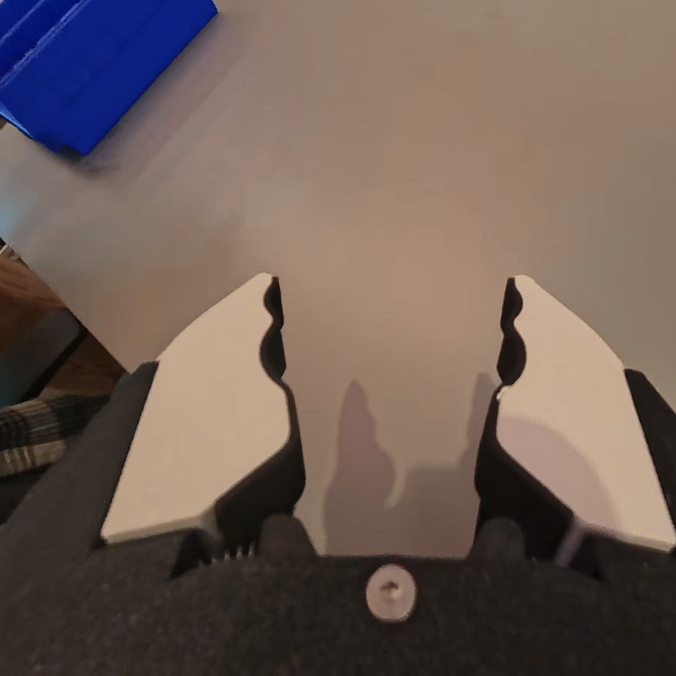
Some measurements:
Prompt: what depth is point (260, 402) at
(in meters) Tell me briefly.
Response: The distance from the camera to point (260, 402) is 0.083m.

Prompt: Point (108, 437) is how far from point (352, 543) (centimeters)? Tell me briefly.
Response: The estimated distance from point (108, 437) to point (352, 543) is 21.5cm.

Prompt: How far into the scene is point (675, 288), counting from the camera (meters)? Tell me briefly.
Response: The distance between the lens and point (675, 288) is 0.221m.

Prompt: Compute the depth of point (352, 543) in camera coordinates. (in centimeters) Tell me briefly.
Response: Measured from the camera, point (352, 543) is 26.1cm away.

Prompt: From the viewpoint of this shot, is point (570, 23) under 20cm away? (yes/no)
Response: No

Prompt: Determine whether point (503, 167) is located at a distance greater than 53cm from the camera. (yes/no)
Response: No

